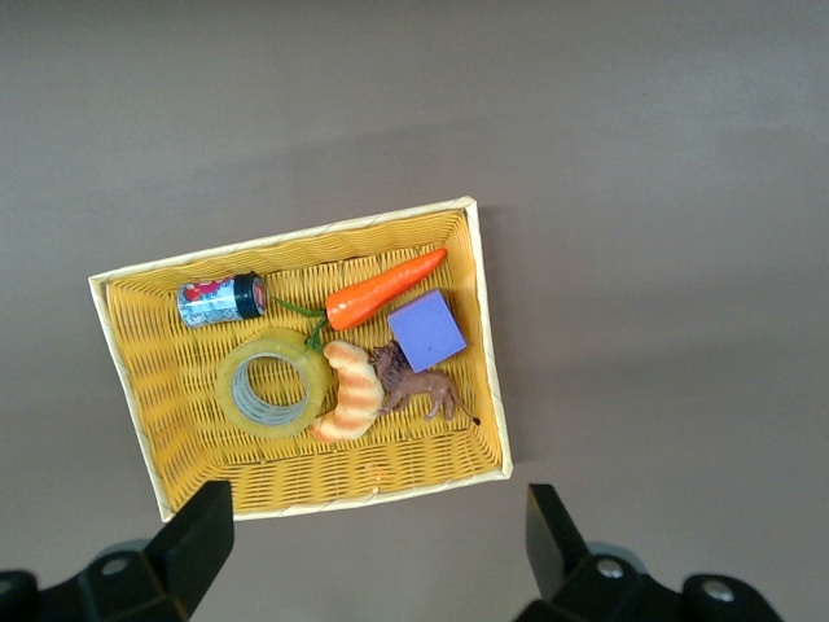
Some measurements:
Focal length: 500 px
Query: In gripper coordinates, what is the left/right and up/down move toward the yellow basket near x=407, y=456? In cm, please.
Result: 0.3cm to the right and 14.8cm down.
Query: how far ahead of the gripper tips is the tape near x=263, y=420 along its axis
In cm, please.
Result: 36.9cm.
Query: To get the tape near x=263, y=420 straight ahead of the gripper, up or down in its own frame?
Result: Down.
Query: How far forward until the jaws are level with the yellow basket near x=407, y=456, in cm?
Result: 38.8cm.
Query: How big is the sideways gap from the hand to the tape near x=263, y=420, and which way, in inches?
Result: 6.0in to the left.
